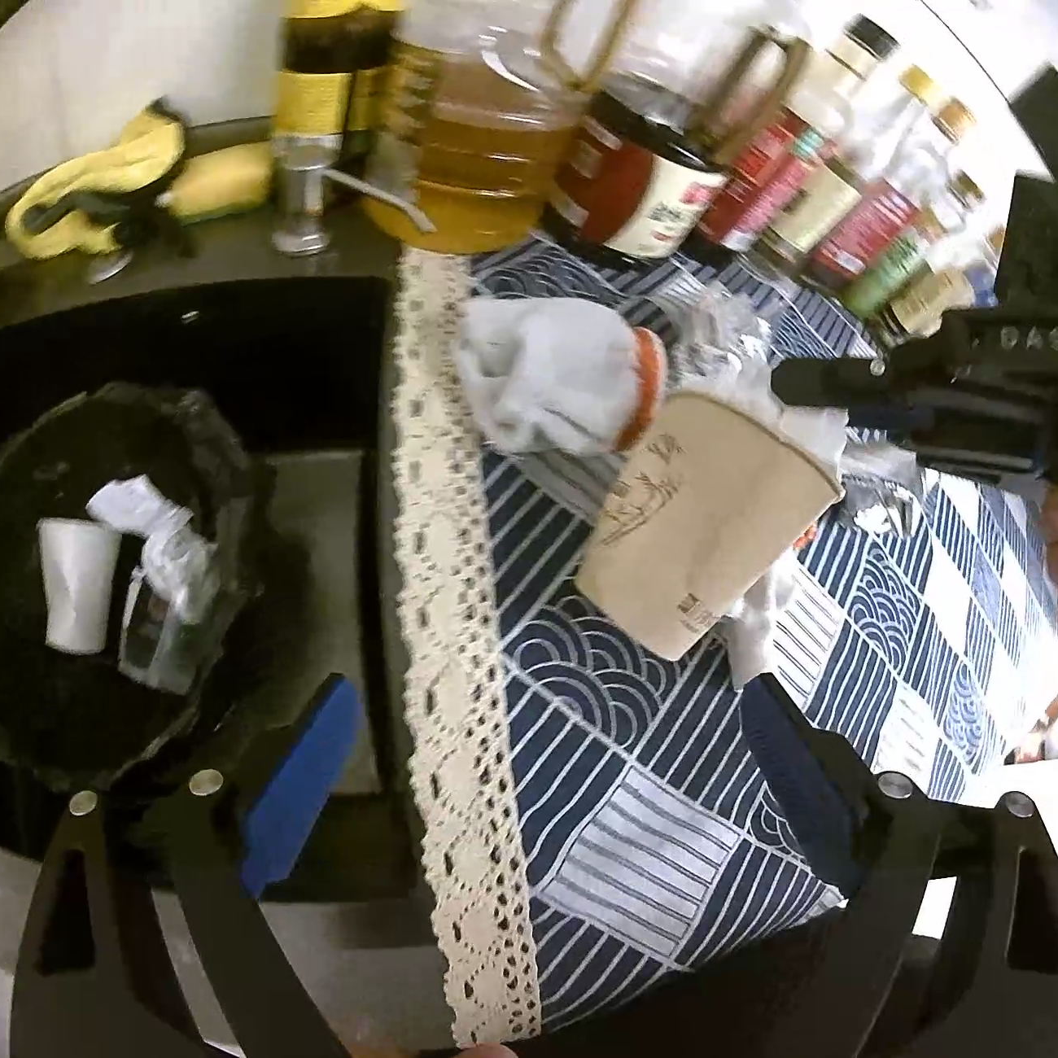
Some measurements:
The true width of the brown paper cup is 63 mm.
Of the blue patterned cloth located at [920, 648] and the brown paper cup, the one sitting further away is the blue patterned cloth.
